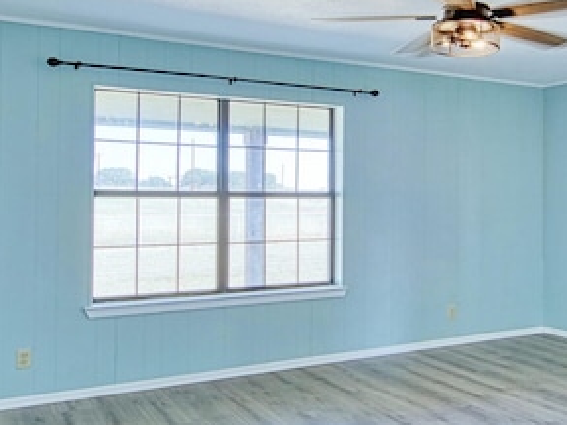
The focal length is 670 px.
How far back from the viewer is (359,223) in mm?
5487

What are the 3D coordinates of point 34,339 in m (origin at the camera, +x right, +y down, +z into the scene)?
(-1.55, 0.80, 4.58)

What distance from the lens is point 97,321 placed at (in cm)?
472

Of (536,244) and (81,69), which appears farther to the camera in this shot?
(536,244)

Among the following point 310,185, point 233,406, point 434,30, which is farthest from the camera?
point 310,185

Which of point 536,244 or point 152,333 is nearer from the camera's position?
point 152,333

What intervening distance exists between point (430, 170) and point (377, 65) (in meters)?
1.03

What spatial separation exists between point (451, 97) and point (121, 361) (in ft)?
11.3

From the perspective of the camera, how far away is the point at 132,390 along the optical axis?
4.78 metres

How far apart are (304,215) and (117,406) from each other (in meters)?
1.94

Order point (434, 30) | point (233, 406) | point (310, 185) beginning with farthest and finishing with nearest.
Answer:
point (310, 185) → point (233, 406) → point (434, 30)

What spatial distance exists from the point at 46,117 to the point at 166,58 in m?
0.88

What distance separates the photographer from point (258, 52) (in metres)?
5.11

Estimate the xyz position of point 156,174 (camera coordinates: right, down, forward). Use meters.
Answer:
(-0.87, -0.28, 4.93)

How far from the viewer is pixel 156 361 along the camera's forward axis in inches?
191

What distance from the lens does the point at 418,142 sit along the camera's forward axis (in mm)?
5712

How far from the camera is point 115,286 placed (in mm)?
4859

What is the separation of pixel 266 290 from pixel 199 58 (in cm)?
180

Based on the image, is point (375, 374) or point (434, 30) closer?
point (434, 30)

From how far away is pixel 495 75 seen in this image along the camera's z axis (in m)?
5.86

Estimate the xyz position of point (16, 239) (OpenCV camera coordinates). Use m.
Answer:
(-1.65, 0.16, 4.54)

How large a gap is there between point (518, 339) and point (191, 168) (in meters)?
3.35

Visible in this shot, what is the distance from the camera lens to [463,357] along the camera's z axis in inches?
214
